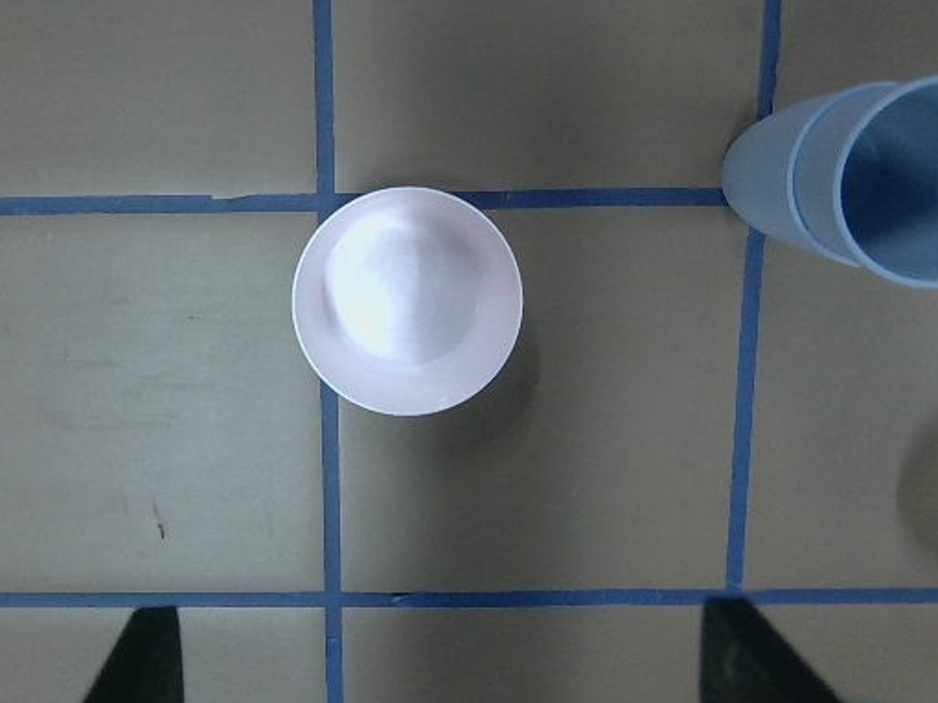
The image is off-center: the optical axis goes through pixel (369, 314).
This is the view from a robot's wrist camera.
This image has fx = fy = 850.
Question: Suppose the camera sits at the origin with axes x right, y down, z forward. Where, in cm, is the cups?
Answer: 25.0, -6.6, 43.1

